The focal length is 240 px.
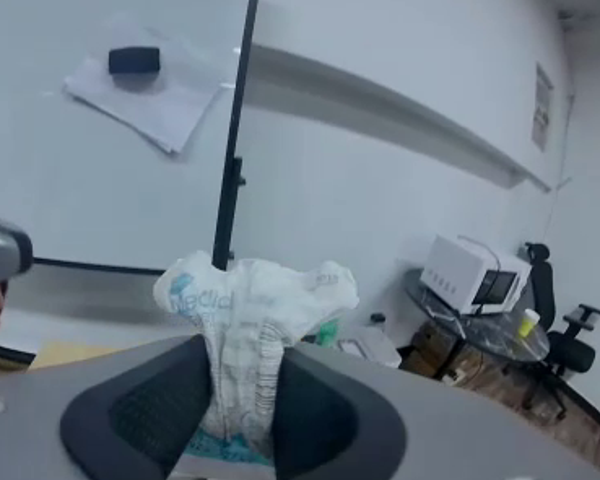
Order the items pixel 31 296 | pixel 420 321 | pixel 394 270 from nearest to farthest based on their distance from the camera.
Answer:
pixel 31 296
pixel 394 270
pixel 420 321

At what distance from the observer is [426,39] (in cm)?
79.4

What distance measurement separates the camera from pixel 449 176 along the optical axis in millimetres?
1305

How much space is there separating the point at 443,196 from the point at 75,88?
1622 mm

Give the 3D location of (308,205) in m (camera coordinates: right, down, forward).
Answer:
(0.036, -0.140, 1.016)

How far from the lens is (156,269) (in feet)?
1.857

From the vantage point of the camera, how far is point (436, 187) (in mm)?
1288

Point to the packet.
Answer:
[246,319]

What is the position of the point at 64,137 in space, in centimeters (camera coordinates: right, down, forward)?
(-51.2, -23.0, 36.0)

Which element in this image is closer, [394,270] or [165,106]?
[165,106]

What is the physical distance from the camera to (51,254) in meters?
0.431

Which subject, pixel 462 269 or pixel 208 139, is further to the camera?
pixel 462 269

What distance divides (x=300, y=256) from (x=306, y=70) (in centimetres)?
73.8

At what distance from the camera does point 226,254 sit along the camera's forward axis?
0.618m

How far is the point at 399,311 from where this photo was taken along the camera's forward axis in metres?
1.554

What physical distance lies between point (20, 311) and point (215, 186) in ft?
3.838

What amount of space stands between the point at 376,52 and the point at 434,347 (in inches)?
69.15

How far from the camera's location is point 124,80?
0.375m
